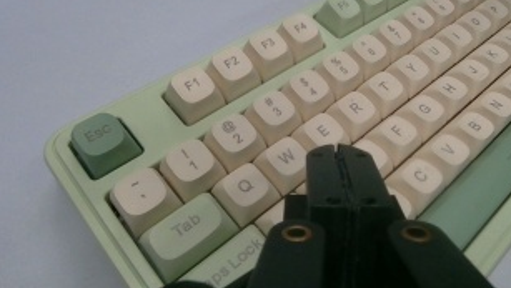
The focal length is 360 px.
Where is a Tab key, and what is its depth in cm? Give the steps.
Location: (188, 230)
Edges: (152, 262), (221, 210)
Size in pixels = √((221 - 152)² + (262 - 210)²) = 86 px
Real size ≈ 2.6 cm
Depth = focal length · real size / size in pixels = 360 · 2.6 / 86 = 10.9 cm
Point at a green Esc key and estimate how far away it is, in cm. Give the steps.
Location: (102, 142)
Edges: (89, 118), (118, 167)
Size in pixels = √((118 - 89)² + (167 - 118)²) = 57 px
Real size ≈ 1.9 cm
Depth = focal length · real size / size in pixels = 360 · 1.9 / 57 = 12.0 cm
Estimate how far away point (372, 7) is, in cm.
18.2
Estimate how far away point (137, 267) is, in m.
0.112
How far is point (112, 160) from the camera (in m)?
0.126
